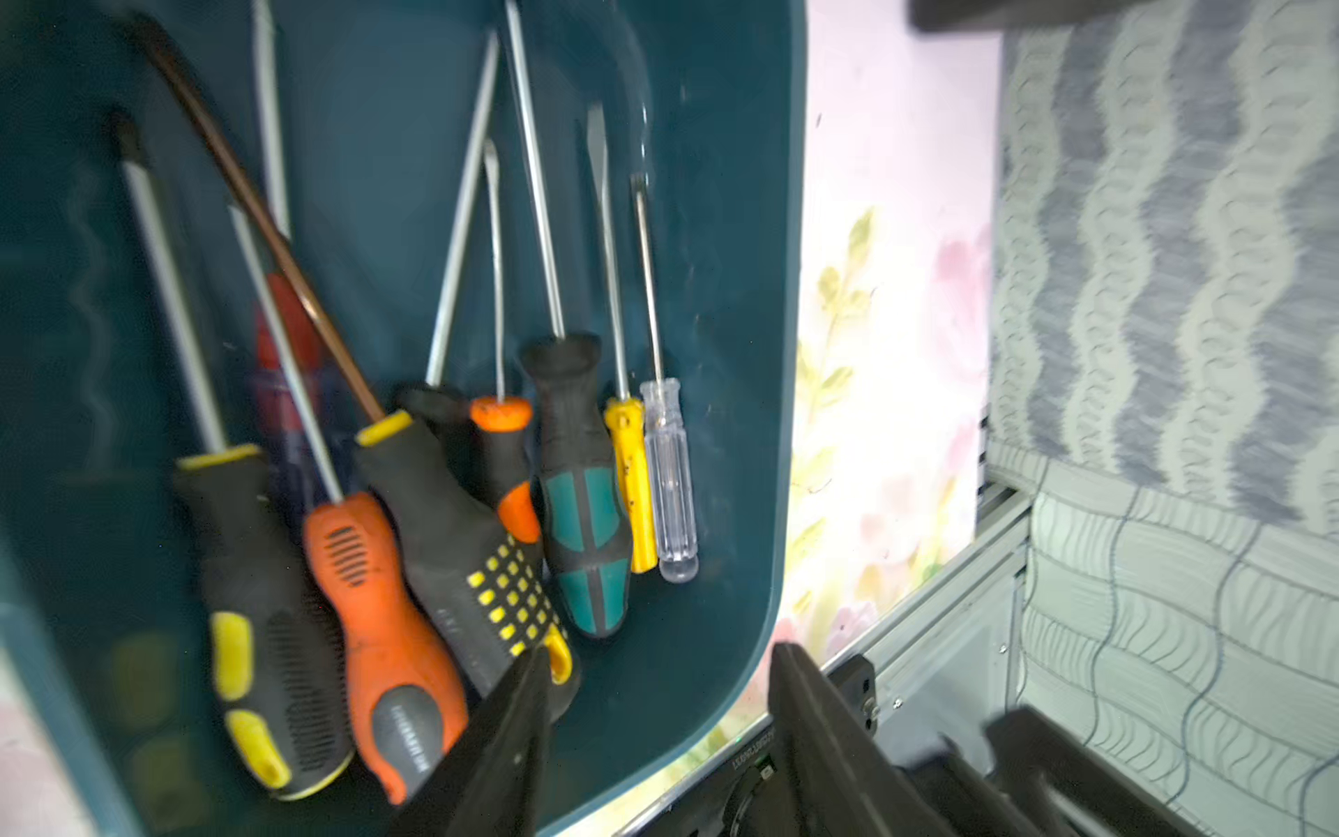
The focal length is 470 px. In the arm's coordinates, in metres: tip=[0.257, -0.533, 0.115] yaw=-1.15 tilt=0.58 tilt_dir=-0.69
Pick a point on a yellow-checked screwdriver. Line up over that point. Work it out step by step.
Yellow-checked screwdriver: pixel (471, 549)
Spot straight below the gripper: (548, 521)
Offset right in the image ~ -0.027 m
Offset up in the image ~ 0.004 m
Image right, in the arm's axes = (cos(yaw), sin(yaw)) = (cos(-1.15), sin(-1.15)) = (0.408, -0.913)
Image up, in the arm's axes = (-sin(yaw), cos(yaw)) = (0.913, 0.408)
Move = offset right * image right + offset up * image up = -0.027 * (0.408, -0.913) + 0.004 * (0.913, 0.408) = (-0.007, 0.026) m
Goal = tip + move = (0.257, -0.533) + (-0.007, 0.026) = (0.250, -0.507) m
Length of the move = sqrt((-0.007)**2 + 0.026**2) = 0.027 m
Lined up before the move (within 0.02 m)? 0.027 >= 0.02, so no
